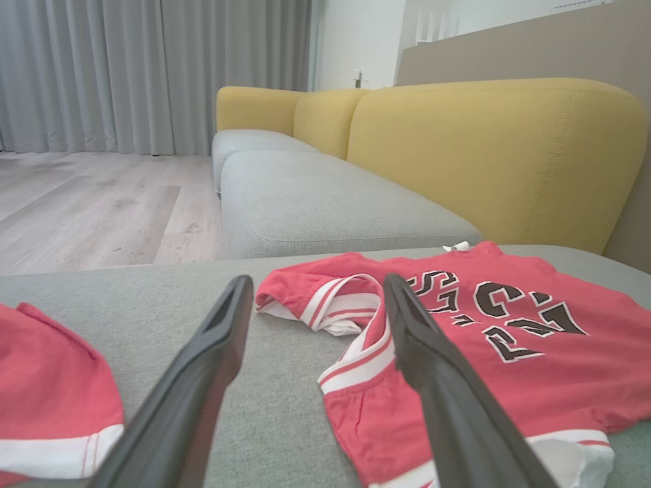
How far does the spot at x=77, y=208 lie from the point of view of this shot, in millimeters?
About 1634 millimeters.
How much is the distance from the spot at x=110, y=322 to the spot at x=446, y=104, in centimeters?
Looks like 102.4 centimeters.
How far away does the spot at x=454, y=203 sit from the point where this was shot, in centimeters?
The spot at x=454, y=203 sits about 93.1 centimeters away.
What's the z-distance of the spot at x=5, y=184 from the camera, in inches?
Somewhere near 75.9 inches.
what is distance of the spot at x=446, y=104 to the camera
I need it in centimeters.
It's 100.0 centimeters away.
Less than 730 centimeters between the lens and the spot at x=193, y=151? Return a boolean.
True
